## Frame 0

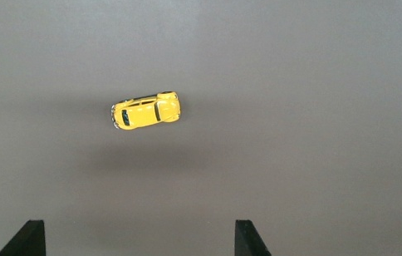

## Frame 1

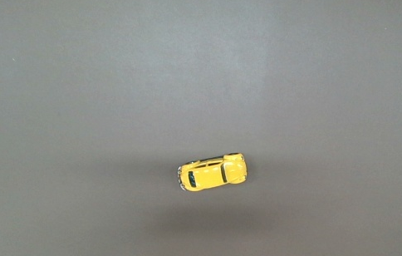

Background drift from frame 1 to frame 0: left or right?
Left

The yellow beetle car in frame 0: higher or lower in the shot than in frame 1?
Higher

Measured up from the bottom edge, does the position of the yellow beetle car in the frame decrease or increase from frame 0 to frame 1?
Decrease

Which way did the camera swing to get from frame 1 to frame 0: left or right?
Right

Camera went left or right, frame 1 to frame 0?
Right

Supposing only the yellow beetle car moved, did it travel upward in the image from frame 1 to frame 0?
Yes

